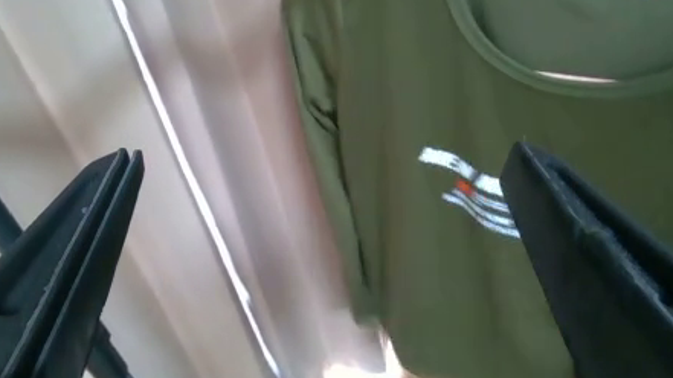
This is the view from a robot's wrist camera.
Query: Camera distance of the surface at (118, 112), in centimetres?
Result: 49.7 cm
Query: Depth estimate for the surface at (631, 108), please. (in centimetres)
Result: 32.3 cm
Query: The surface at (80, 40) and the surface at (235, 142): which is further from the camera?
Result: the surface at (235, 142)
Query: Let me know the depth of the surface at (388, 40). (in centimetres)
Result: 35.7 cm
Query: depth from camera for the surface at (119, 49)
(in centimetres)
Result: 46.3 cm
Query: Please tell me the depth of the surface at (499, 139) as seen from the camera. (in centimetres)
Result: 36.8 cm
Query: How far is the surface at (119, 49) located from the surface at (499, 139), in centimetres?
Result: 35.4 cm
